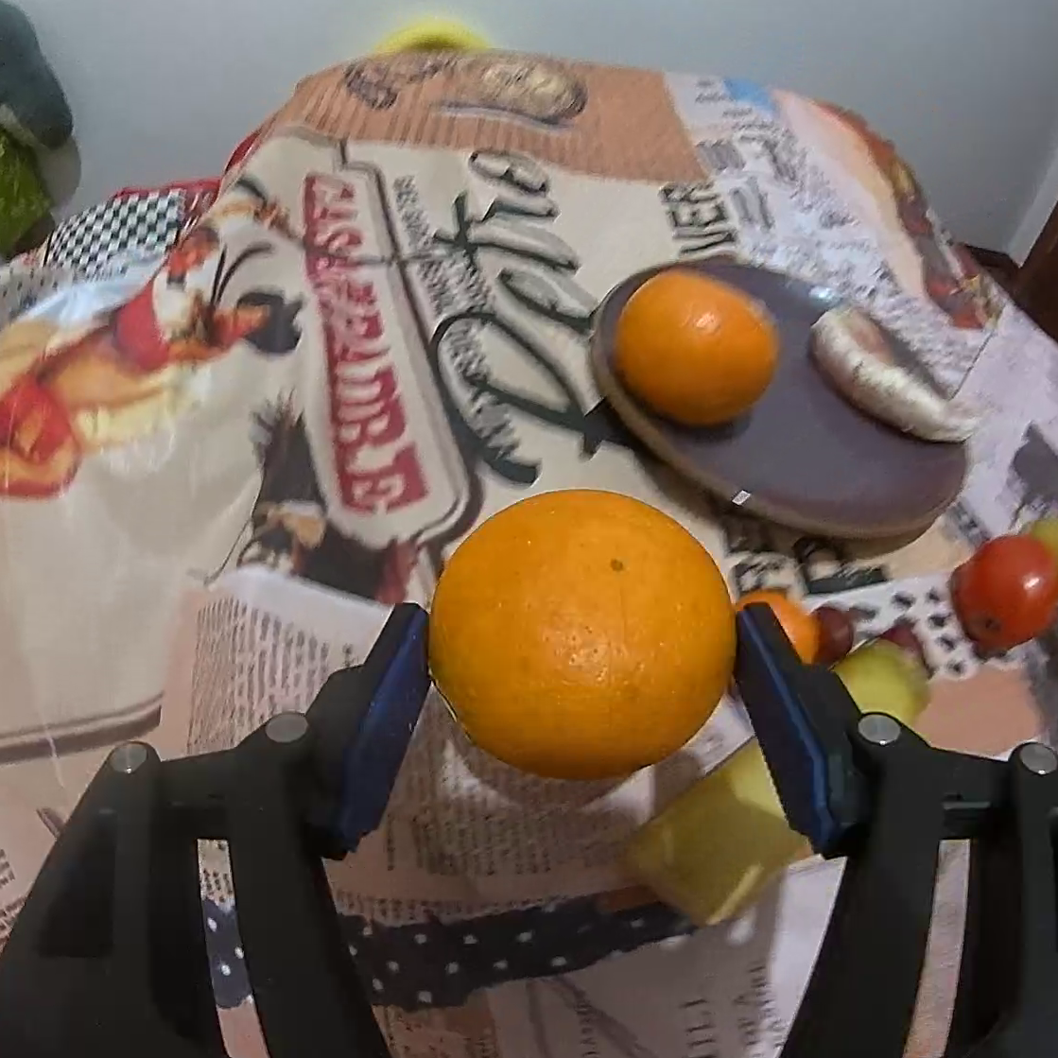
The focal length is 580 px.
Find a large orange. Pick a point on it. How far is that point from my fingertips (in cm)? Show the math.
Where the fingertips would meet: at (584, 615), depth ≈ 13.1 cm
Large orange: at (581, 646), depth ≈ 9.2 cm
Ahead = object depth - fingertip depth = 9.2 - 13.1 = -3.9 cm
Right of the fingertips ≈ 0.0 cm
Down from the fingertips ≈ -0.5 cm
Straight-line distance = sqrt(ahead^2 + right^2 + down^2) = sqrt((-3.9)^2 + 0.0^2 + (-0.5)^2) = 3.9 cm
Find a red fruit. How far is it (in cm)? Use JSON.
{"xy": [1007, 590], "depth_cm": 17.9}
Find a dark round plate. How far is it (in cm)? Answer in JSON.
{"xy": [807, 462], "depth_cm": 24.3}
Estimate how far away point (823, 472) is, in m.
0.24
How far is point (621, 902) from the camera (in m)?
0.13
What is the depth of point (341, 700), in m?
0.08
